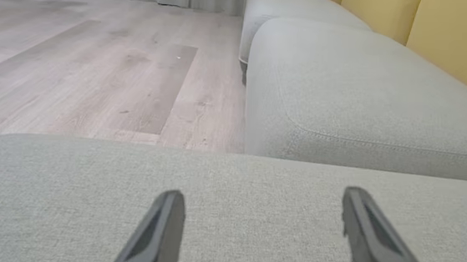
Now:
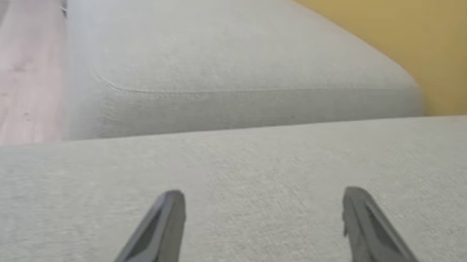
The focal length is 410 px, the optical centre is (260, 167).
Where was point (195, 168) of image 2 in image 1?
[374, 190]
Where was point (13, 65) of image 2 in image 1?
[197, 99]
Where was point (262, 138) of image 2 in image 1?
[421, 180]
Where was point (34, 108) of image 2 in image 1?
[210, 136]
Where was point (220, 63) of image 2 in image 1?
[384, 121]
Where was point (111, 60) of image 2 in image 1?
[299, 107]
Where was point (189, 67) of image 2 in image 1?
[359, 120]
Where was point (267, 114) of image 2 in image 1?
[418, 168]
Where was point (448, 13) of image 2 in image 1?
out of view
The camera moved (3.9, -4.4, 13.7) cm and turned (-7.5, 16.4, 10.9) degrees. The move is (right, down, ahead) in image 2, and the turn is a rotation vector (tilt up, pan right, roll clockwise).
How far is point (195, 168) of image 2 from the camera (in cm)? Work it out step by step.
Match in image 1: (374, 190)
Lens distortion: small
With the camera's turn undone = (374, 190) rotated by (7.5, -16.4, -10.9) degrees = (252, 126)
Disparity in x = 252 - 195 = 57 px
Pixels from centre = 252 - 260 = -8 px
Depth = (focal length * move right - pixels from centre * move ahead) / disparity = (410 * 3.9 - (-8) * 13.7) / 57 = (1599 - (-109.6)) / 57 = 1708.6 / 57 = 30.0 cm
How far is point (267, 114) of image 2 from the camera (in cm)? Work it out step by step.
Match in image 1: (418, 168)
Lens distortion: small
With the camera's turn undone = (418, 168) rotated by (7.5, -16.4, -10.9) degrees = (288, 98)
Disparity in x = 288 - 267 = 21 px
Pixels from centre = 288 - 260 = 28 px
Depth = (focal length * move right - pixels from centre * move ahead) / disparity = (410 * 3.9 - 28 * 13.7) / 21 = (1599 - 383.6) / 21 = 1215.4 / 21 = 57.9 cm
